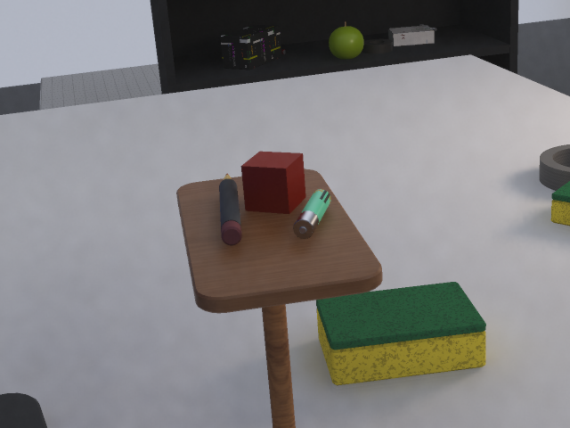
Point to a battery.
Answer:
(312, 214)

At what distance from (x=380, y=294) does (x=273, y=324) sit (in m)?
0.204

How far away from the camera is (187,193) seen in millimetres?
528

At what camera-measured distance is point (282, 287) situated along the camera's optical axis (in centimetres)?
40.4

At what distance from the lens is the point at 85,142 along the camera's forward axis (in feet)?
4.115

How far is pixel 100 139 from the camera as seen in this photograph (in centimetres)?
126.1

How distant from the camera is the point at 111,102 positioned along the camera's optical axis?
1.456 meters

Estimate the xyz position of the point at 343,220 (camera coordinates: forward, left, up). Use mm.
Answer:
(472, -30, -3)

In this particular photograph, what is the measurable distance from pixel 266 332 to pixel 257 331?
0.221 meters

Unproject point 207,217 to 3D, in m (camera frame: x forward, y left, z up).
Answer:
(0.491, 0.042, -0.002)

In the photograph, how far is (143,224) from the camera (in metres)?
0.948

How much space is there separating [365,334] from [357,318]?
0.95 inches

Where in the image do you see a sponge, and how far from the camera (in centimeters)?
[400, 333], 62.5 centimeters

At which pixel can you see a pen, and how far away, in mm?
[230, 211], 467 mm

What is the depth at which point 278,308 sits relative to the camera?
19.26 inches

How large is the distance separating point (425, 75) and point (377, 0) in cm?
72.0

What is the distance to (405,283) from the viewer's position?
0.775m
